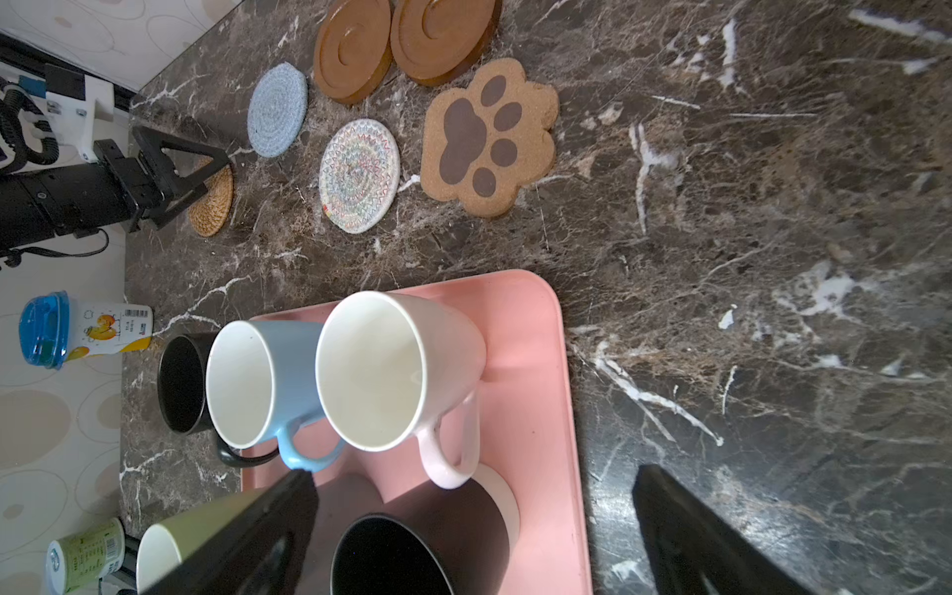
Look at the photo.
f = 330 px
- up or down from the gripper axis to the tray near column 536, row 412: Down.
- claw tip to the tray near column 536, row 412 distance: 0.157 metres.
